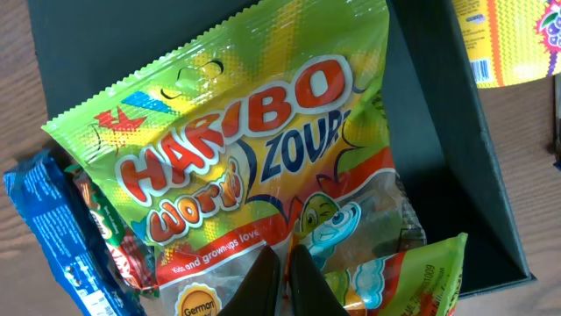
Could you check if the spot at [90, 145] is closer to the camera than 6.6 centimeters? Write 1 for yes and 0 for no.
0

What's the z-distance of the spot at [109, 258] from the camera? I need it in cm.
About 26.2 centimeters.

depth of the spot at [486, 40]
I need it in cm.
14.1 centimeters from the camera.

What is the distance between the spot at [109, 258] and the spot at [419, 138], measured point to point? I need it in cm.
It's about 28.7 centimeters.

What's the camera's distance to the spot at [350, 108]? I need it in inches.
3.8 inches, roughly.

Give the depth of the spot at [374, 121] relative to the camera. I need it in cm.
Looks like 9.7 centimeters.

